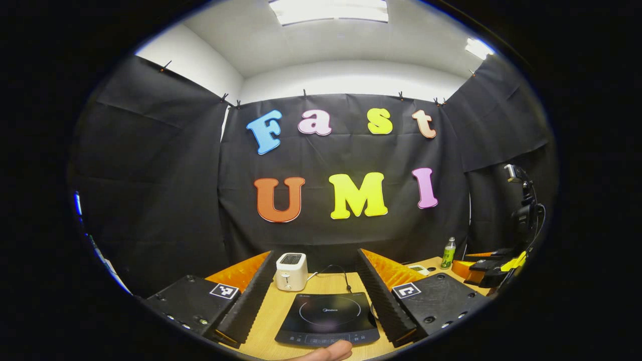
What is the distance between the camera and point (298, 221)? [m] Approximately 0.89 metres.
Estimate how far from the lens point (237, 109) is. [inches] Looks like 42 inches.
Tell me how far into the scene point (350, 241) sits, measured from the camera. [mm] About 857 millimetres.
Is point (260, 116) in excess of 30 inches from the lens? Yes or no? yes
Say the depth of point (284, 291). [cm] I'd say 53 centimetres.
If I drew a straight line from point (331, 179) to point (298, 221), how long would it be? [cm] My estimate is 34 centimetres.
